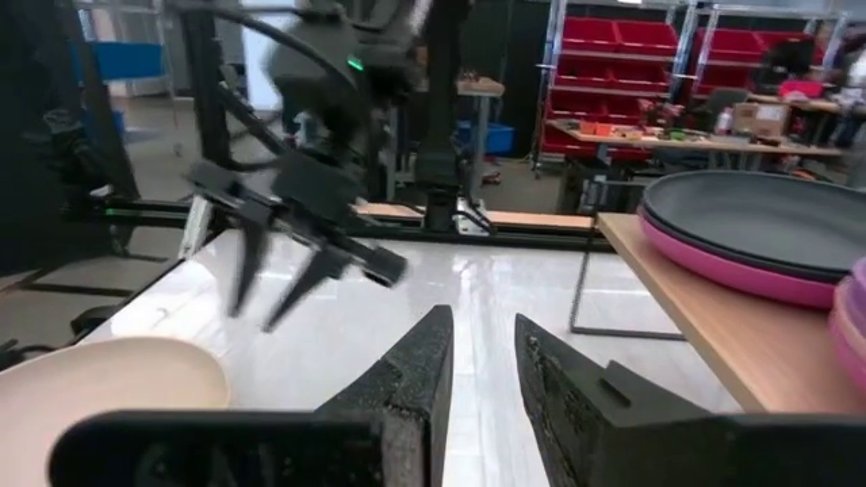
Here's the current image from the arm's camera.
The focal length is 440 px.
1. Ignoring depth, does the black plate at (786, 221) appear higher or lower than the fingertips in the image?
higher
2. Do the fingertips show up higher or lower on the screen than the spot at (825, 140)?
lower
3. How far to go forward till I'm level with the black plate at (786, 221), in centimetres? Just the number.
26.1
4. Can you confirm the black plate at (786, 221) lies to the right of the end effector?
yes
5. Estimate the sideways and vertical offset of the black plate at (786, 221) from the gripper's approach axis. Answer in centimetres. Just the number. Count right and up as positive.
29.1, -5.5
